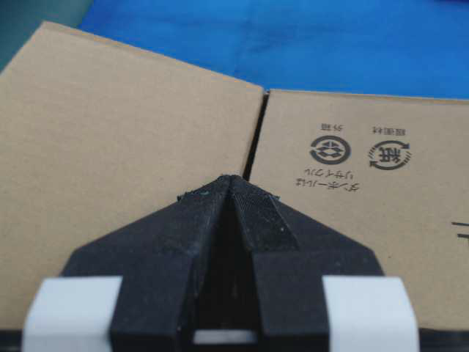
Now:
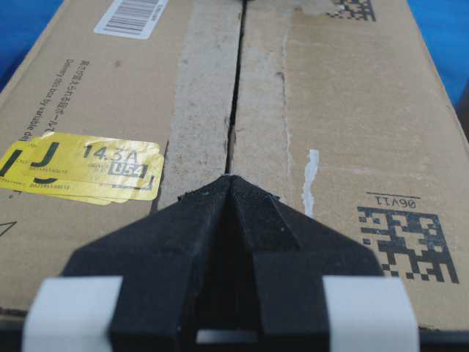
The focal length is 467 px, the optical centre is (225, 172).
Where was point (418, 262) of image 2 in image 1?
out of view
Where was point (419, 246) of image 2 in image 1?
out of view
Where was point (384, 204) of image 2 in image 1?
out of view
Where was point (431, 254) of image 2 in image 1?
out of view
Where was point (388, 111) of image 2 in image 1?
out of view
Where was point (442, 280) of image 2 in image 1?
out of view
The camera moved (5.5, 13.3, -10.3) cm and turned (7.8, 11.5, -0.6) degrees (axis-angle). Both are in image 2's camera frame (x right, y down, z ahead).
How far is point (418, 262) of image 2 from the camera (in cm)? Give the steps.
In image 1: out of view, so can't triangulate
Depth by eye ≈ 17.8 cm
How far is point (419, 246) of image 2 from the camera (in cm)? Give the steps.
In image 1: out of view, so can't triangulate
Depth by eye ≈ 18.1 cm
